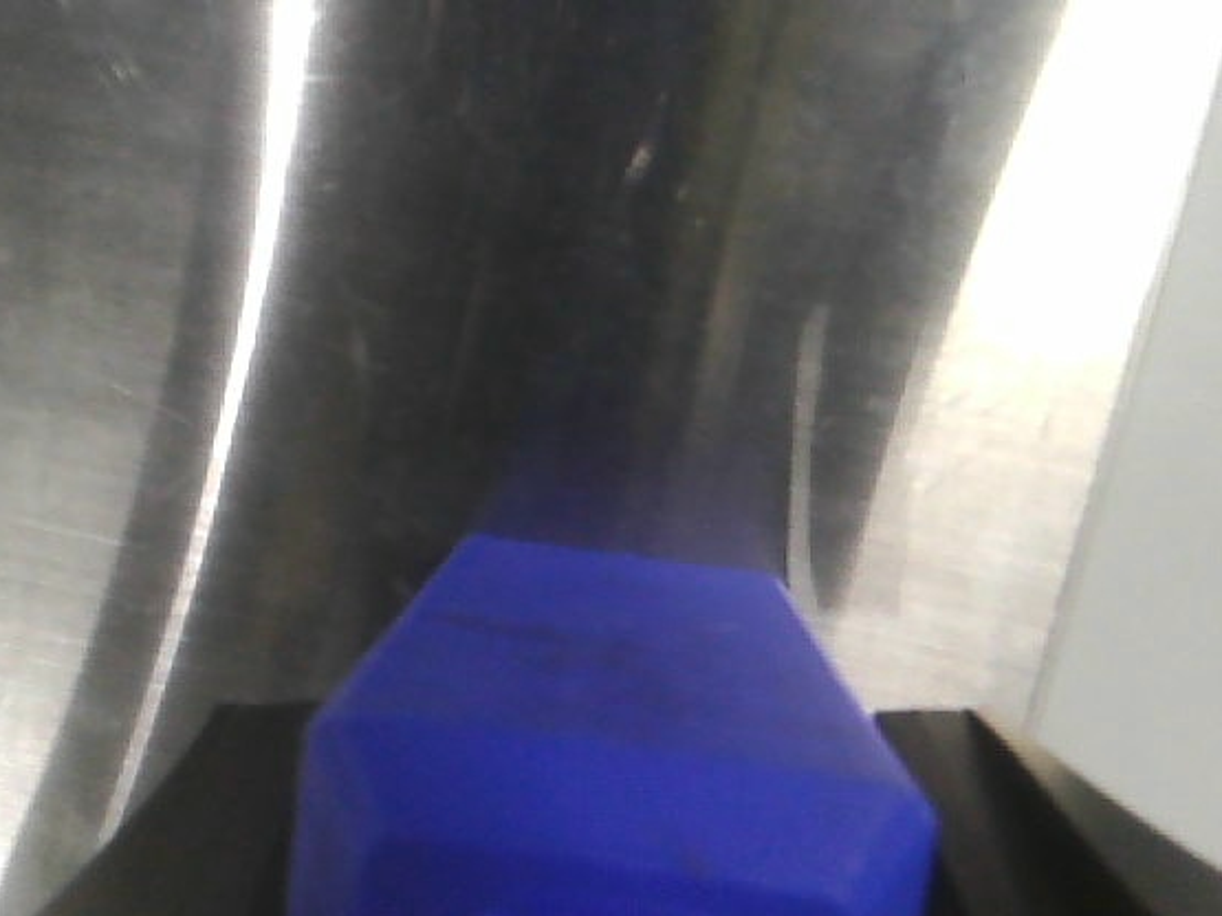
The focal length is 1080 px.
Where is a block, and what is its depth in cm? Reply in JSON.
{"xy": [613, 707], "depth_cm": 8.1}
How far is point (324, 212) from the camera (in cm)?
13.2
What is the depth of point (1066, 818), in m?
0.084
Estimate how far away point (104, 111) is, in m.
0.131
